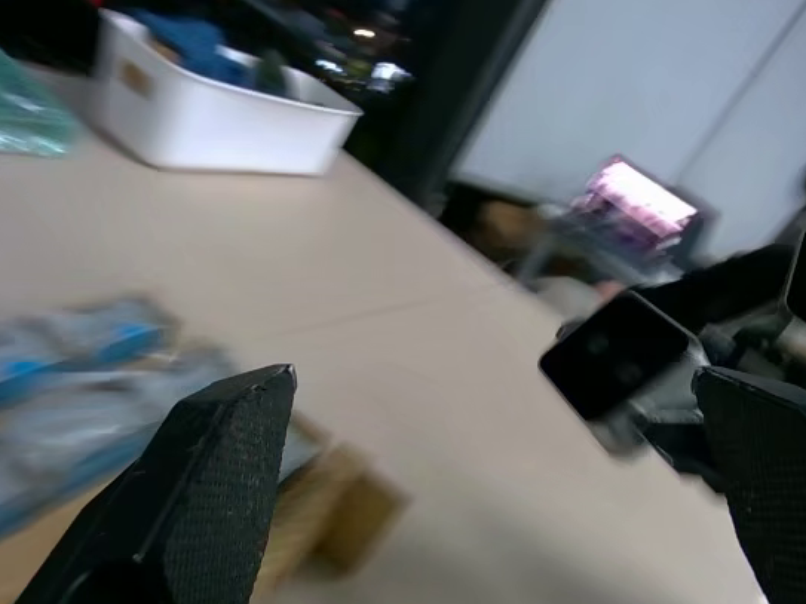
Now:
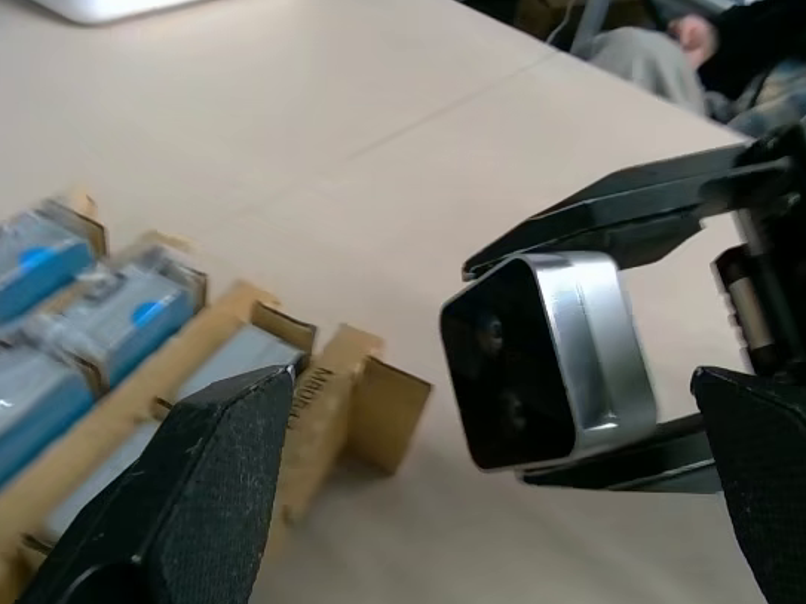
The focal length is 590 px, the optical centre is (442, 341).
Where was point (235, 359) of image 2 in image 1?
hidden
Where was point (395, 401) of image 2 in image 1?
[372, 512]
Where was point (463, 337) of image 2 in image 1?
moved
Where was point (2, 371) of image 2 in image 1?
[100, 406]
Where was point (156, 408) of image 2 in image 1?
hidden
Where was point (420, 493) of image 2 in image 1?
[374, 596]
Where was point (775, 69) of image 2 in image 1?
hidden
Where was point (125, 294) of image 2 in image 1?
[192, 375]
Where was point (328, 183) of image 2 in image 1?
[326, 336]
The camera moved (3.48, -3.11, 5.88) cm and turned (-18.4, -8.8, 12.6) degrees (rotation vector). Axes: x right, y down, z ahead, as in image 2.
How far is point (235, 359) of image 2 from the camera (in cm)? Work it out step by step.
In image 1: hidden, so can't triangulate
Depth ~ 18.7 cm
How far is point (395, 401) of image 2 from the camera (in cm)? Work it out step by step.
In image 1: (372, 512)
Lens distortion: small
Without the rotation = (372, 512) rotated by (18.4, 8.8, -12.6) degrees = (481, 320)
Disparity in x = 481 - 395 = 86 px
Pixels from centre = 481 - 442 = 39 px
Depth = (focal length * move right - pixels from centre * move ahead) / disparity = (590 * 3.48 - 39 * 5.88) / 86 = (2053.2 - 229.32) / 86 = 1823.88 / 86 = 21.2 cm
